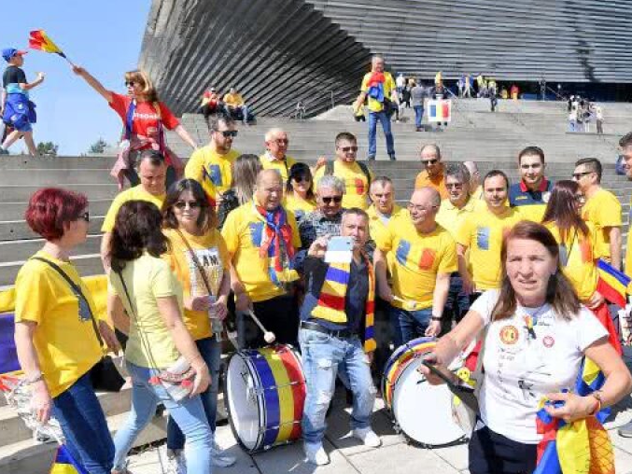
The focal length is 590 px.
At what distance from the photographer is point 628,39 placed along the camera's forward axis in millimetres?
37539

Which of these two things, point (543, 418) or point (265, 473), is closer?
point (543, 418)

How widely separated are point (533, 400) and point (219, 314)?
7.58 feet

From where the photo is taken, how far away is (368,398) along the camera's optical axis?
437 cm

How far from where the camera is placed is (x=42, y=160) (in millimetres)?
9163

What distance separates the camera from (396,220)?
4.78 metres

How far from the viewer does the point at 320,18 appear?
2992cm

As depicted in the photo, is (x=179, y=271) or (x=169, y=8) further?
(x=169, y=8)

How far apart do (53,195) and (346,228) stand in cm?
192

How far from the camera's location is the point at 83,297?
3.13m

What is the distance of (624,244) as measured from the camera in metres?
11.0

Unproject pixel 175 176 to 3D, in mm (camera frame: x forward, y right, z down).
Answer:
(6492, -1447, -620)

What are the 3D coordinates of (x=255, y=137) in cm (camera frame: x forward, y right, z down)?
(1549, -148, -251)

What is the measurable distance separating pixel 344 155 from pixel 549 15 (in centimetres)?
3394

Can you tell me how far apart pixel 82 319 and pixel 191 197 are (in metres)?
1.09

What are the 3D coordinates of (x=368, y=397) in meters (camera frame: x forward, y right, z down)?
(4.37, 0.40, 1.21)

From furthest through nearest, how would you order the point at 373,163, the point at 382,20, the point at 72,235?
the point at 382,20
the point at 373,163
the point at 72,235

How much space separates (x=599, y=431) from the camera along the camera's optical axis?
218 cm

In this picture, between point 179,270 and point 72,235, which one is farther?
point 179,270

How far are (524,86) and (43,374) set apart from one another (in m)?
39.2

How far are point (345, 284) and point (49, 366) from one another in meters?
1.90

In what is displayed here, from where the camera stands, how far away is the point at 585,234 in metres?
4.10

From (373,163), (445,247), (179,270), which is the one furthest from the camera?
(373,163)
